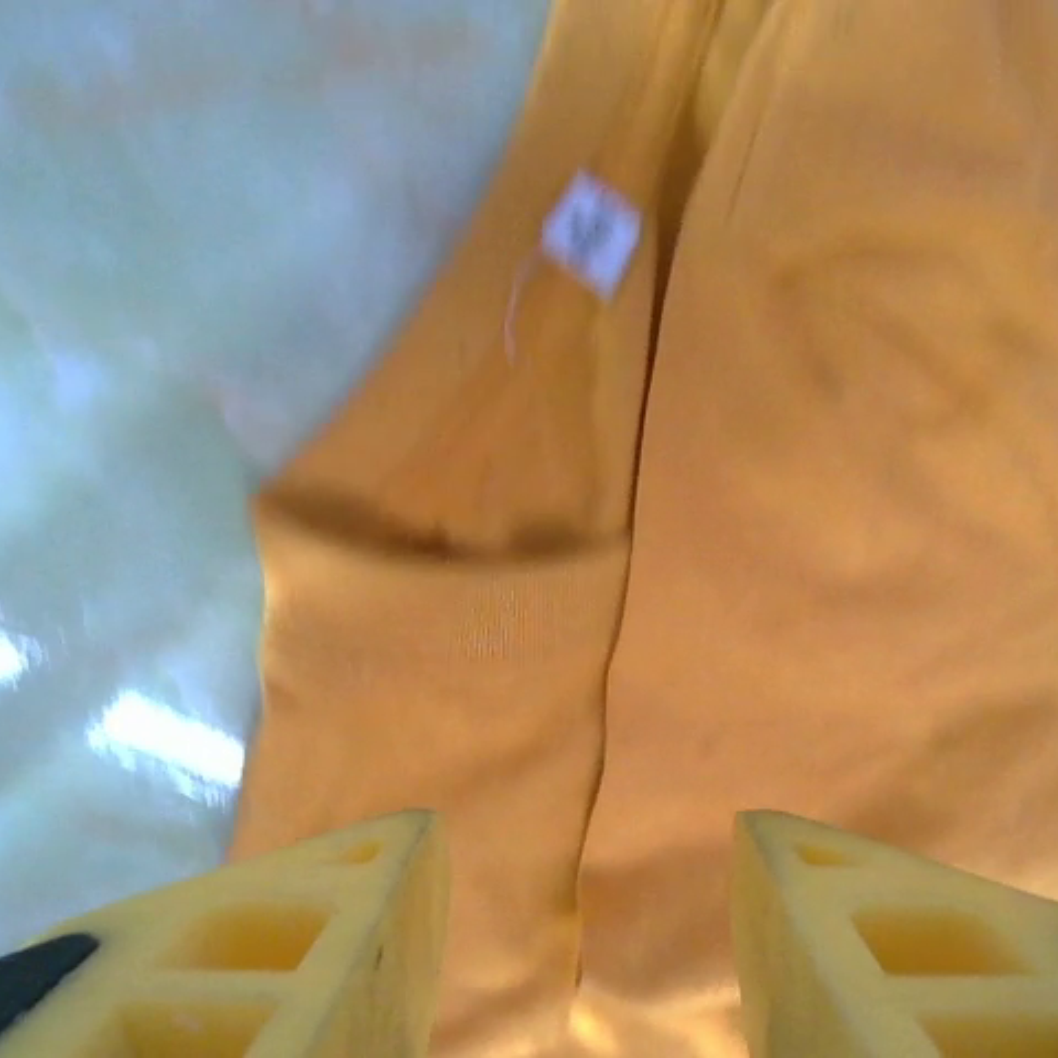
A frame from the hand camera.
How wide does the white tag measure (cm)? A rough figure will do.
I'd put it at 2 centimeters.

between the white tag and the yellow-orange t-shirt which is further from camera
Looks like the yellow-orange t-shirt.

Quick check: how far is the white tag at pixel (589,234) from the yellow-orange t-shirt at pixel (887,508) (cm)? A rough figure will do.
9 centimeters or so.

